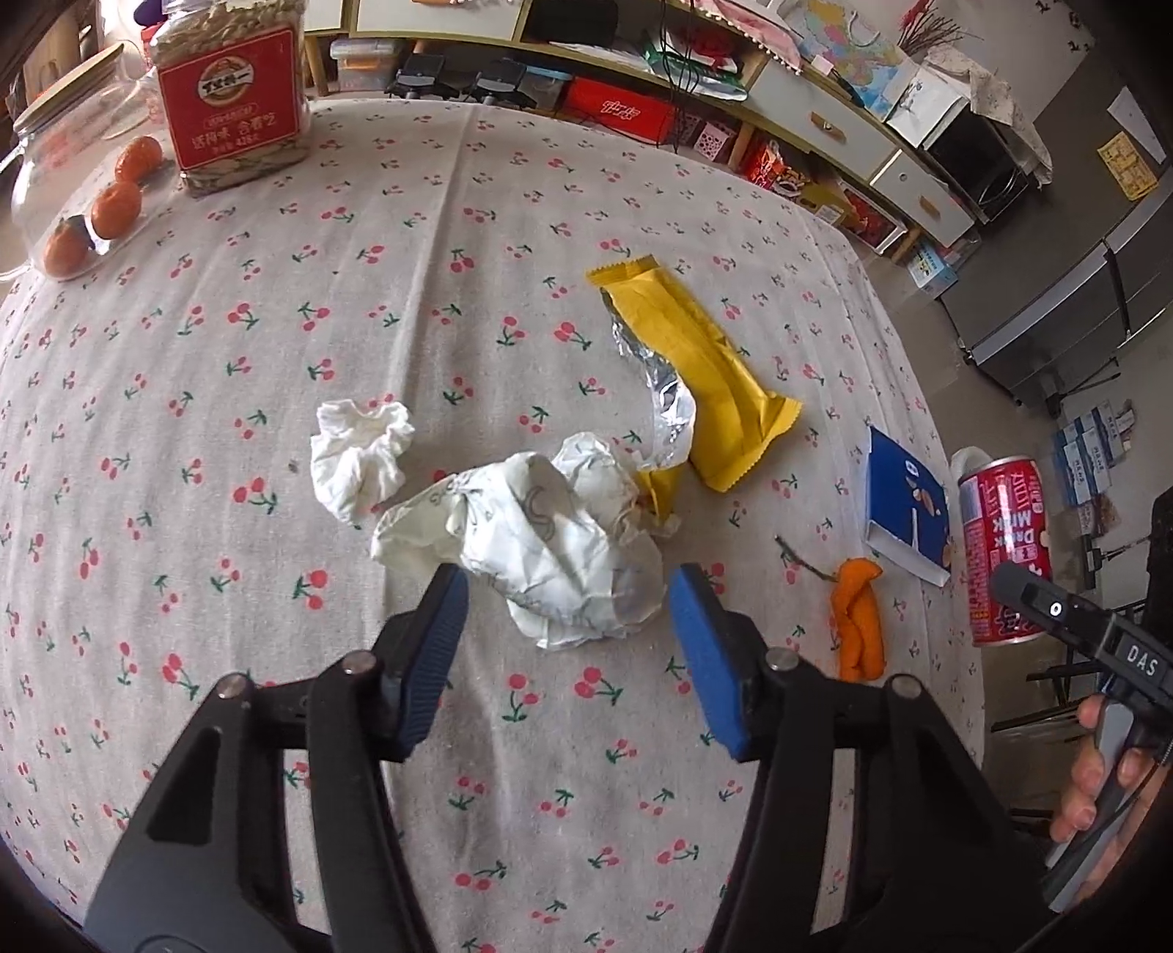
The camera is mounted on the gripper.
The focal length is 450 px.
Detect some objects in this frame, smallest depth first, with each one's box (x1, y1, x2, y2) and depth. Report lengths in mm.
crumpled white tissue: [371, 433, 665, 648]; 120 mm
crumpled white tissue: [310, 400, 415, 523]; 131 mm
orange peel: [831, 558, 886, 682]; 178 mm
yellow snack wrapper: [586, 256, 801, 492]; 196 mm
blue box: [864, 427, 950, 586]; 201 mm
red box: [563, 77, 674, 144]; 890 mm
blue box: [907, 237, 957, 298]; 1161 mm

